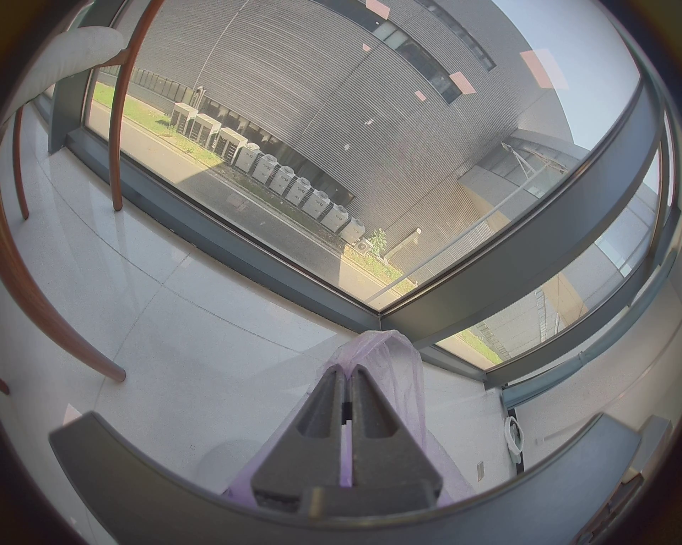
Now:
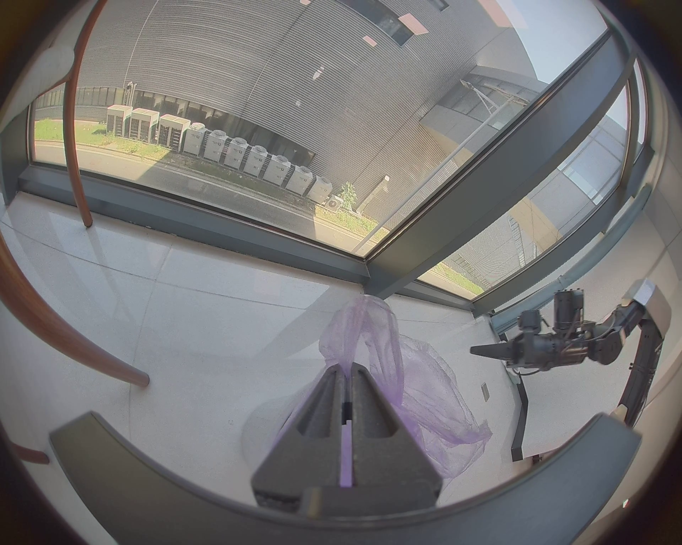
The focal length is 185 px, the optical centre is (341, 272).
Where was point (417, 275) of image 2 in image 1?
[436, 340]
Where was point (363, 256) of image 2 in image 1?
[379, 309]
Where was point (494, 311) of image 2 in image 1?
[508, 384]
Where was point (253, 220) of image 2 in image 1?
[274, 250]
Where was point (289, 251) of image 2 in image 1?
[302, 291]
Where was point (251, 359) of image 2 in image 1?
[232, 392]
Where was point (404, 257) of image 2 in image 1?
[421, 320]
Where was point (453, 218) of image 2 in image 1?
[480, 287]
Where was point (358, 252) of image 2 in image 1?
[376, 301]
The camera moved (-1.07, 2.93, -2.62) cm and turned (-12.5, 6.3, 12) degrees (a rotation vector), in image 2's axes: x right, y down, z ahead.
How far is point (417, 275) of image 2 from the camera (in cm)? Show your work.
In image 1: (436, 340)
Lens distortion: too large to triangulate
Depth by eye: about 56.4 cm
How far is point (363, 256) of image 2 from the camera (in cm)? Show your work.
In image 1: (379, 309)
Lens distortion: small
Corrected for the turn = (379, 309) rotated by (12.5, -6.3, -12) degrees = (360, 262)
Disparity in y = 262 - 256 = 6 px, too small to triangulate
Depth by eye: about 70.5 cm
